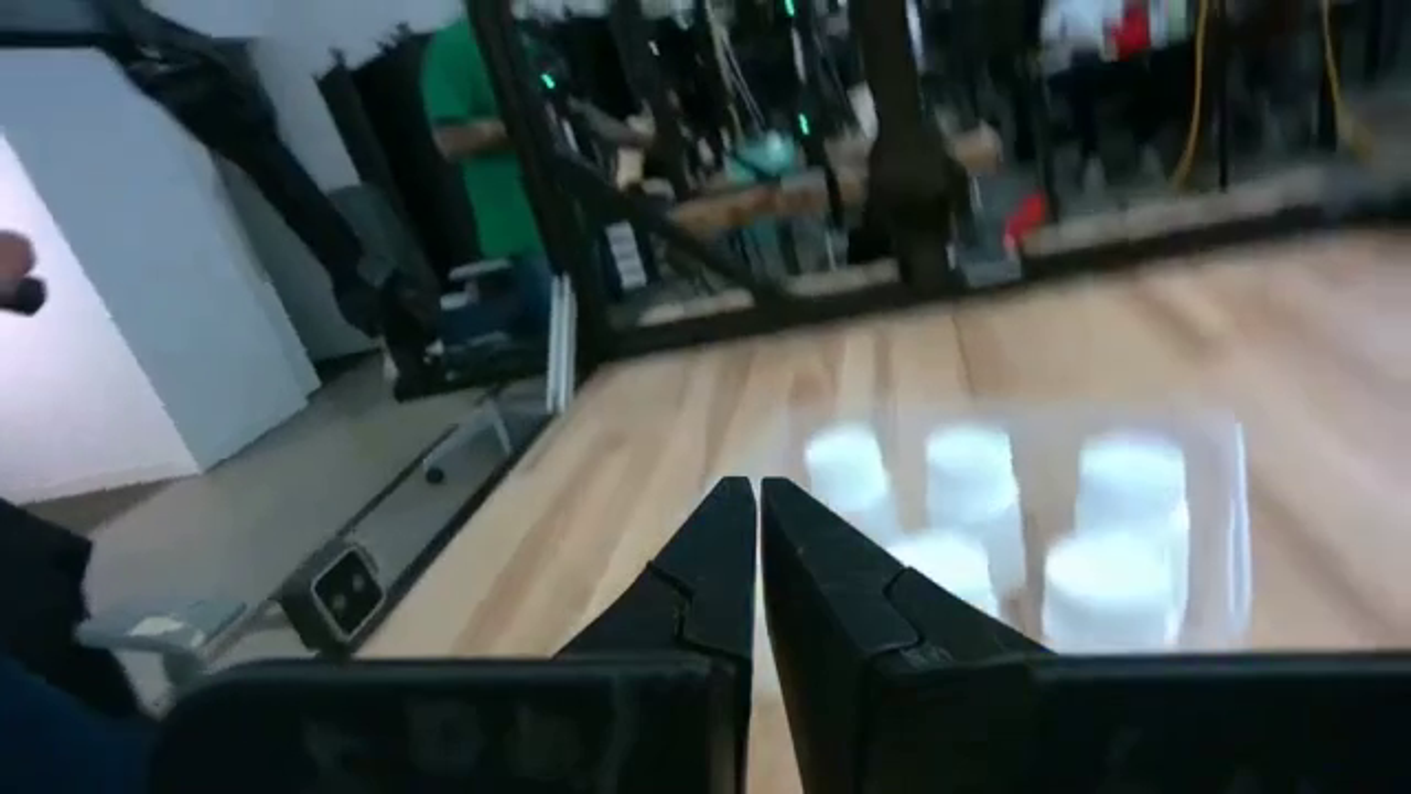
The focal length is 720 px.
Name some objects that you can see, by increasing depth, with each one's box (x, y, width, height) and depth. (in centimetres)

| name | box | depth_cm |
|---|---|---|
| white bottle | [1041, 534, 134, 119] | 22.5 |
| white bottle | [1076, 432, 115, 194] | 26.8 |
| white bottle | [926, 423, 101, 175] | 30.4 |
| clear plastic bin | [750, 404, 502, 249] | 31.6 |
| black electronic device | [278, 540, 110, 115] | 42.6 |
| yellow cable | [1321, 0, 53, 161] | 361.3 |

